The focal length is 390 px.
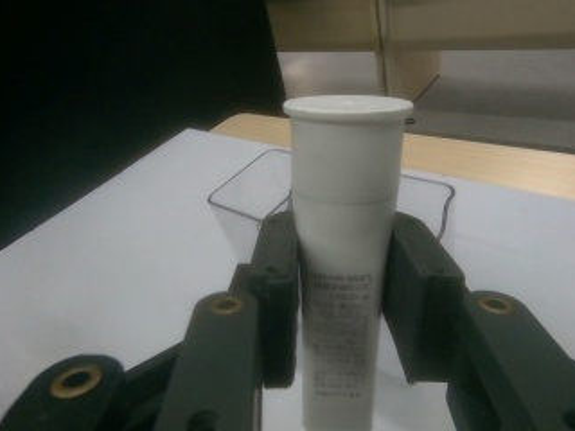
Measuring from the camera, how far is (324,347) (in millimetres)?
87

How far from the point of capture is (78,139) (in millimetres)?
931

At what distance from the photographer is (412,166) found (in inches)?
16.56

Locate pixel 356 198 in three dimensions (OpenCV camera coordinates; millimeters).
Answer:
(14, -3, 76)

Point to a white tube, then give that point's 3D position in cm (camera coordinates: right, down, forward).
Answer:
(344, 261), at (1.2, 0.9, 8.0)

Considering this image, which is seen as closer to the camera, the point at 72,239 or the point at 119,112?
the point at 72,239

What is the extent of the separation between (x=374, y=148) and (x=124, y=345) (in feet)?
0.938

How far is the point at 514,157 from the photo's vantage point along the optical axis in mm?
387

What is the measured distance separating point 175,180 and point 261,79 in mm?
967

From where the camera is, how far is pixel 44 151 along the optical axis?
0.884m

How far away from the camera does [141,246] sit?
38.9 centimetres

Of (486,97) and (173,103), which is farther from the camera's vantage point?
(486,97)

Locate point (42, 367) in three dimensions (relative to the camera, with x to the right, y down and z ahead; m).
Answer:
(-0.184, 0.114, 0.301)

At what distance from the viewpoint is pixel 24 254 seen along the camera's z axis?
1.415 ft

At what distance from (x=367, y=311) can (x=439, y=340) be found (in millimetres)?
17

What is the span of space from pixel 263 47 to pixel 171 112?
427 millimetres

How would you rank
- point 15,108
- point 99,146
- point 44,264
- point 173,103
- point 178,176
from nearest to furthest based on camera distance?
point 44,264 → point 178,176 → point 15,108 → point 99,146 → point 173,103

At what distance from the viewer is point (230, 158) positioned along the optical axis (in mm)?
487
